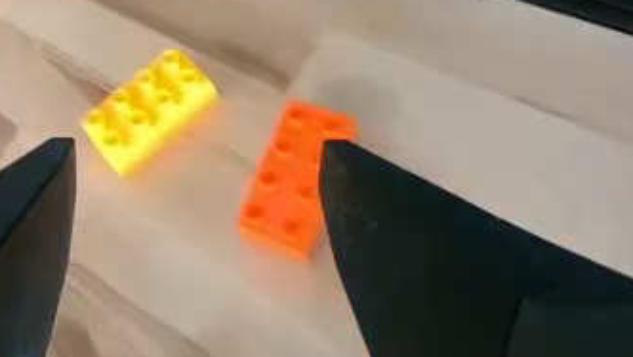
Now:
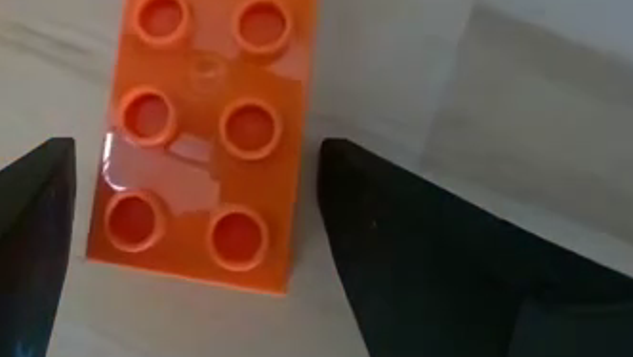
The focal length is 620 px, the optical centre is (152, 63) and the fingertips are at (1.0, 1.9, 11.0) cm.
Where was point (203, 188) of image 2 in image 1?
[284, 209]
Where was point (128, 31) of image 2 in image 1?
[271, 150]
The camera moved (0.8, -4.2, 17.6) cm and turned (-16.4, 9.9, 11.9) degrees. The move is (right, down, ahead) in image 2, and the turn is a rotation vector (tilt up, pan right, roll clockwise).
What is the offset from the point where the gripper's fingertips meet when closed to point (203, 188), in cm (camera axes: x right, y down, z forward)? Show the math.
In image 1: (284, 209)
Lens distortion: small
With the camera's turn undone = (284, 209) rotated by (16.4, -9.9, -11.9) degrees = (181, 10)
Disparity in y = 10 - 188 = -178 px
Pixels from centre = 10 - 63 = -53 px
Depth = (focal length * move down - pixels from centre * move ahead) / disparity = (620 * (-4.2) - (-53) * 17.6) / (-178) = (-2604 - (-932.8)) / (-178) = -1671.2 / (-178) = 9.4 cm
Right of the camera = (x - centre x) * depth / focal length = (203 - 152) * 9.4 / 620 = 0.8 cm
Down from the camera = (y - centre y) * depth / focal length = (188 - 63) * 9.4 / 620 = 1.9 cm
Offset = (right, down, depth) - fingertips = (0.8, 1.9, 9.4) - (1.0, 1.9, 11.0) = (-0.2, 0.0, -1.6) cm
Between the fingers? yes
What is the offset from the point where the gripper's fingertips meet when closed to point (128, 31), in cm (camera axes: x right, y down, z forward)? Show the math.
In image 1: (271, 150)
Lens distortion: small
With the camera's turn undone = (271, 150) rotated by (16.4, -9.9, -11.9) degrees = (160, -43)
Disparity in y = -43 - 31 = -74 px
Pixels from centre = -43 - 63 = -106 px
Depth = (focal length * move down - pixels from centre * move ahead) / disparity = (620 * (-4.2) - (-106) * 17.6) / (-74) = (-2604 - (-1865.6)) / (-74) = -738.4 / (-74) = 10.0 cm
Right of the camera = (x - centre x) * depth / focal length = (128 - 152) * 10.0 / 620 = -0.4 cm
Down from the camera = (y - centre y) * depth / focal length = (31 - 63) * 10.0 / 620 = -0.5 cm
Offset = (right, down, depth) - fingertips = (-0.4, -0.5, 10.0) - (1.0, 1.9, 11.0) = (-1.4, -2.4, -1.0) cm
Between the fingers? no
